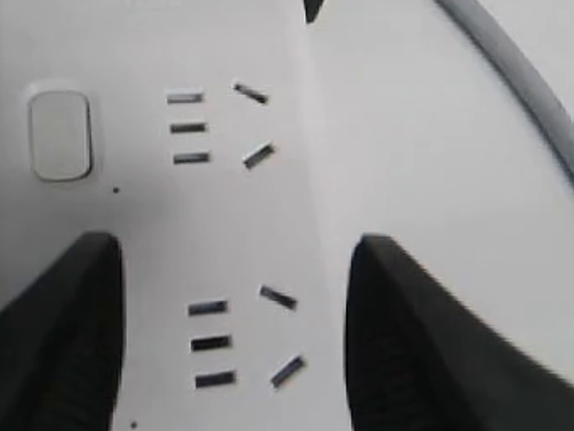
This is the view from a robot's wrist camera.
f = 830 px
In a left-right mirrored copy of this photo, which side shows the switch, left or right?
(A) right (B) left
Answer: (A)
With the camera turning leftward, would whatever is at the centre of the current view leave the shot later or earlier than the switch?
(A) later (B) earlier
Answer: (B)
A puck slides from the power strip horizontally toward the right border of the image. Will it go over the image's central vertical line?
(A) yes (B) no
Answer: (A)
